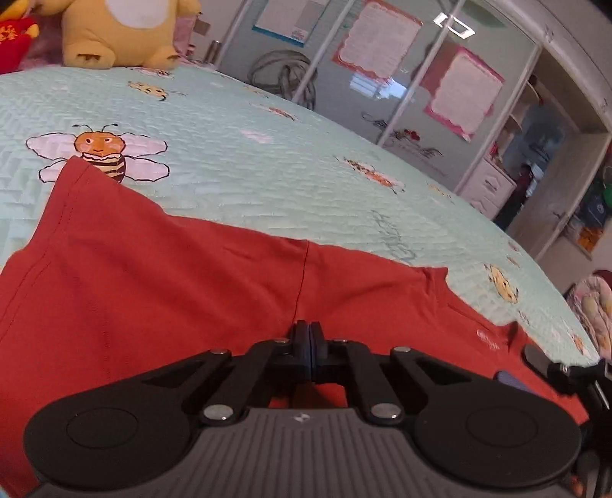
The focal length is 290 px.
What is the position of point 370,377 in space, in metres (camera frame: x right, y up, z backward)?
(0.020, -0.034, -0.075)

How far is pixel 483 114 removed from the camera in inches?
60.74

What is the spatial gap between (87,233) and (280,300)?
0.359 ft

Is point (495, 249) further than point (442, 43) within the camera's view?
No

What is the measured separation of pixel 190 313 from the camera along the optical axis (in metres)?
0.12

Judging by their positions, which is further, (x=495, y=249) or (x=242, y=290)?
(x=495, y=249)

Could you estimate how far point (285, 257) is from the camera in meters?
0.17

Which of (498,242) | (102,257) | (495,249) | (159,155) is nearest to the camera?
(102,257)

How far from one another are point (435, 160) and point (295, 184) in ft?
6.27

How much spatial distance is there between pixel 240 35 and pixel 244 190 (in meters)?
2.10

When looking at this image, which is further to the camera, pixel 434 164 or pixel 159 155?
pixel 434 164

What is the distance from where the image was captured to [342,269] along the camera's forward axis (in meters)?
0.19

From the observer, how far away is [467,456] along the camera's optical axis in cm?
4.1

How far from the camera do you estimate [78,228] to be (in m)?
0.11

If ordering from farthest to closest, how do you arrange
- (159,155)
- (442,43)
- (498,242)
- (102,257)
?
(442,43), (498,242), (159,155), (102,257)

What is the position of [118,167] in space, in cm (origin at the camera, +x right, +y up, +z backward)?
(-14.3, 7.2, -18.0)

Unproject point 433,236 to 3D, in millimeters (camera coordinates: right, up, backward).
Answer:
(202, 36, -400)

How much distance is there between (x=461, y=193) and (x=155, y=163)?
2.19 m

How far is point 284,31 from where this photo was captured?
152.4 centimetres

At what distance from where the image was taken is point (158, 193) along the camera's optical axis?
0.18 meters

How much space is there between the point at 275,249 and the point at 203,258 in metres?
0.05

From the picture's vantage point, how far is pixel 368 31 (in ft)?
4.73

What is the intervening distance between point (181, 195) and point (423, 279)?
20.5 cm
